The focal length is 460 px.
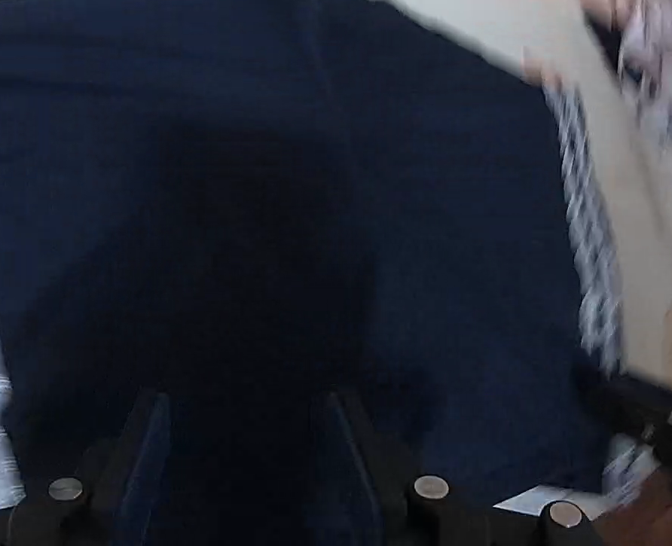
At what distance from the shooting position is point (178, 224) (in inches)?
6.55

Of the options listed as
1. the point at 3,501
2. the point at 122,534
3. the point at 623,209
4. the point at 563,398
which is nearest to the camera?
the point at 122,534

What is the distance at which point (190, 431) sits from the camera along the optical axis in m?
0.146

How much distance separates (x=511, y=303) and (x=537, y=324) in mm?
22

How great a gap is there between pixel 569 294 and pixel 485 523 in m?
0.218

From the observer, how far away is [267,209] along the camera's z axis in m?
0.183

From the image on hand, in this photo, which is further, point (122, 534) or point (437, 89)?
point (437, 89)

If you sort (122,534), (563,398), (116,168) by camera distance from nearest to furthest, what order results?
1. (122,534)
2. (116,168)
3. (563,398)

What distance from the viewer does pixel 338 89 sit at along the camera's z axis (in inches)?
8.67

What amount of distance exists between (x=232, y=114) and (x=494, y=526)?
0.178 metres

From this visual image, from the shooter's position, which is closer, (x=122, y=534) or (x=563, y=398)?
(x=122, y=534)

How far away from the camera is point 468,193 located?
0.238 m

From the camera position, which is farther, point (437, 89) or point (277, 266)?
point (437, 89)

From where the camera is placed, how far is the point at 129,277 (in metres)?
0.152

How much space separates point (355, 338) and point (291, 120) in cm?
9.9

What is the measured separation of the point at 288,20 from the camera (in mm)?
221

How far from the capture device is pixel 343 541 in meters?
0.156

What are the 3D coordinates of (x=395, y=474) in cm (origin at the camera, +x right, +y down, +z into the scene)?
(1.3, 3.8, 8.4)

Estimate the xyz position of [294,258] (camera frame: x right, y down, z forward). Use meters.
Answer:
(-0.016, -0.006, 0.182)

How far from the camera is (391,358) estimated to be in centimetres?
18.8

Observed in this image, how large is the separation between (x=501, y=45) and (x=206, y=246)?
29.4 centimetres

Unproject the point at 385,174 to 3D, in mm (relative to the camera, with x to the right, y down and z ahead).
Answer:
(24, -46, 216)
